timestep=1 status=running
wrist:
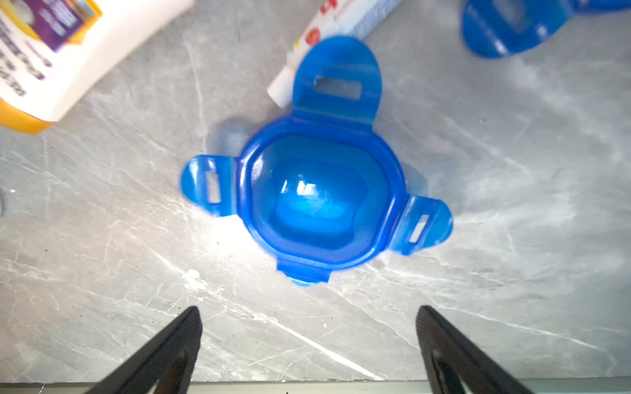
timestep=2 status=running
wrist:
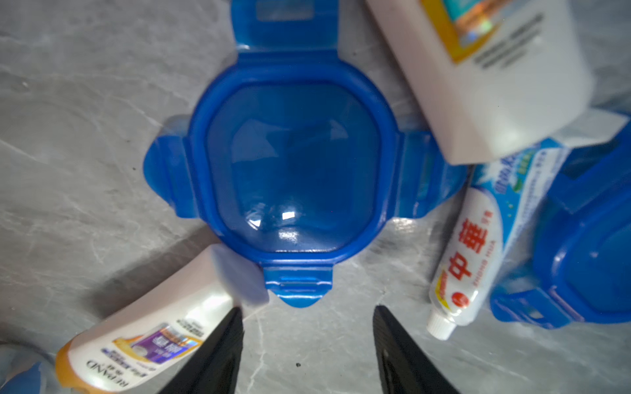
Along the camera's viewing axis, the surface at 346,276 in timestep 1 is 15 centimeters out.
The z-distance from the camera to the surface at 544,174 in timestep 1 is 11 centimeters.
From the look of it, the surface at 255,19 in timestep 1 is 10 centimeters from the camera.
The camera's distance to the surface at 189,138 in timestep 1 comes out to 12 centimeters.
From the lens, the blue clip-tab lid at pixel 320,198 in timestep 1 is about 11 centimeters away.
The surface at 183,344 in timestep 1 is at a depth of 8 centimeters.
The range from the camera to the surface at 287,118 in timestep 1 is 10 centimeters.
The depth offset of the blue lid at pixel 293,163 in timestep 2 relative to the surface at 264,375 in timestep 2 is -6 centimeters.
